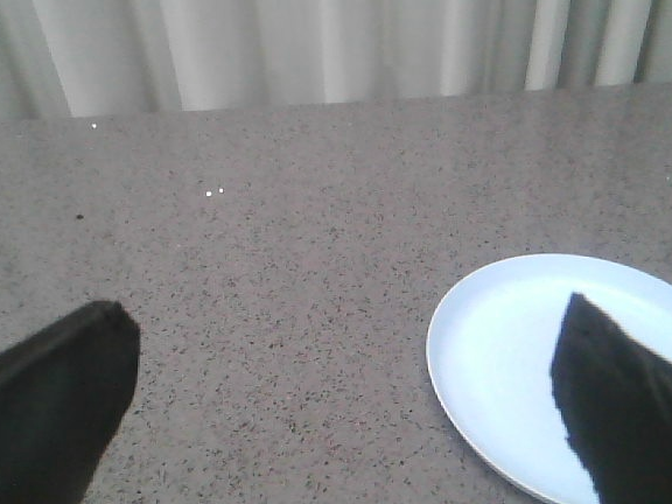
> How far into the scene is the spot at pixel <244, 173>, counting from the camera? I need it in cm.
55.9 centimeters
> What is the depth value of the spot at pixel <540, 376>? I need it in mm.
356 millimeters
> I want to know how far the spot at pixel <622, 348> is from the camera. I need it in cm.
8.3 centimeters
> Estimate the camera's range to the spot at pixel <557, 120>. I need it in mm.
600 millimeters
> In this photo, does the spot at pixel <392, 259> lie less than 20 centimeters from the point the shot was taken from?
no
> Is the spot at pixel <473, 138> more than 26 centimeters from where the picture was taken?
yes
